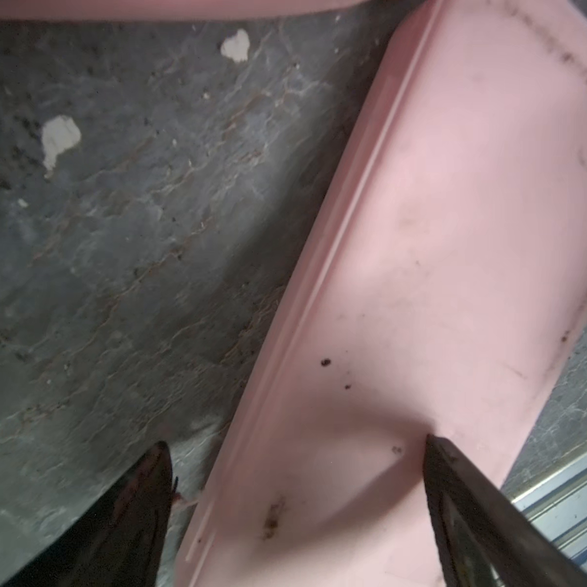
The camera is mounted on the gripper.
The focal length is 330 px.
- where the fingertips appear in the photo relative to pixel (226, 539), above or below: above
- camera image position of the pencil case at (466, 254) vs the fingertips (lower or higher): higher
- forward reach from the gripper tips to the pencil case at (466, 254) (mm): 14
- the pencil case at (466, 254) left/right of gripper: right
